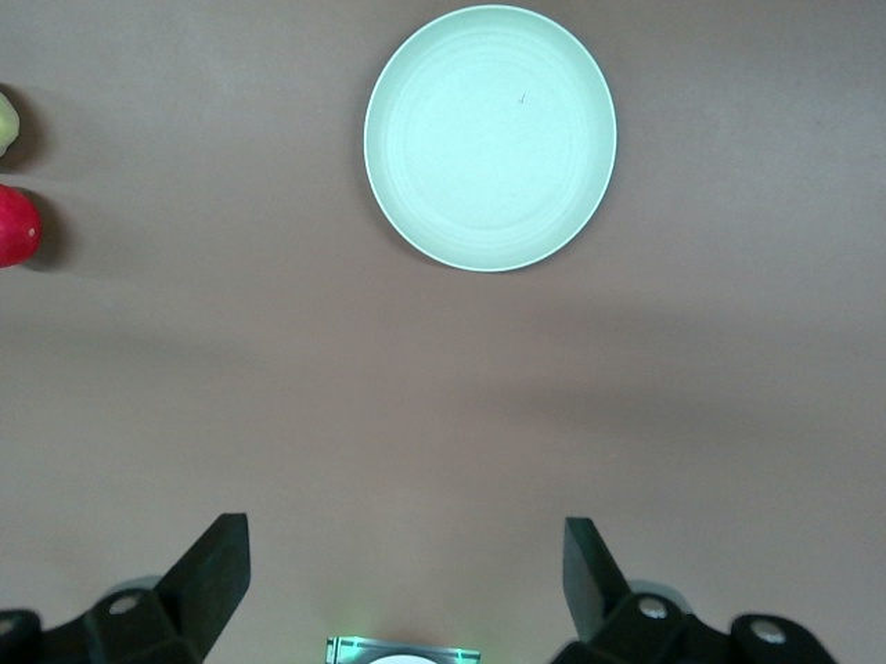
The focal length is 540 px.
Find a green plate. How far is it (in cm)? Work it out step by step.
Location: (490, 136)
Edge pixels: (363, 138), (616, 138)
Size in pixels = 616 − 363 = 253 px
Real size ≈ 22.9 cm
Distance = focal length × real size / size in pixels = 540 × 22.9 / 253 = 48.9 cm
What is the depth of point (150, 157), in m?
0.50
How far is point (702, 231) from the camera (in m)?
0.52
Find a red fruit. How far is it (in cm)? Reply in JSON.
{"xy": [14, 226], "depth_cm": 47.2}
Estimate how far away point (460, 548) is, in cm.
63.2
